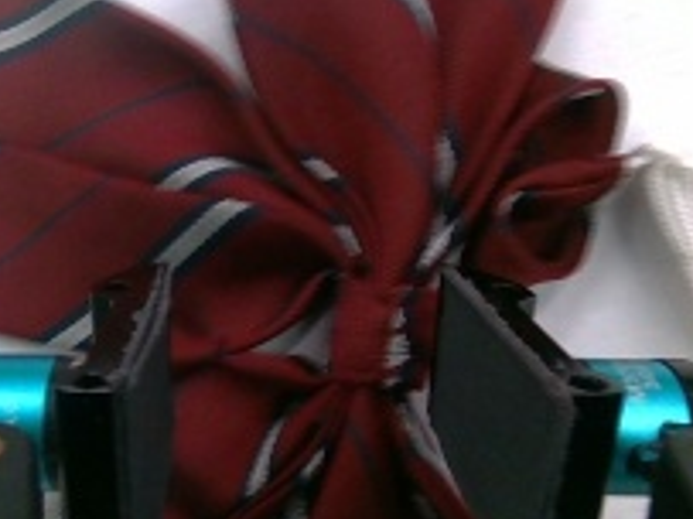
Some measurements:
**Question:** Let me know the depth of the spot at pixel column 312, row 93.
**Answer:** 11 cm

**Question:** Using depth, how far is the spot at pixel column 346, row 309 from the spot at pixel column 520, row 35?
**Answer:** 5 cm

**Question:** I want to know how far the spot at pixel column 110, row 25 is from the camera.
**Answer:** 12 cm

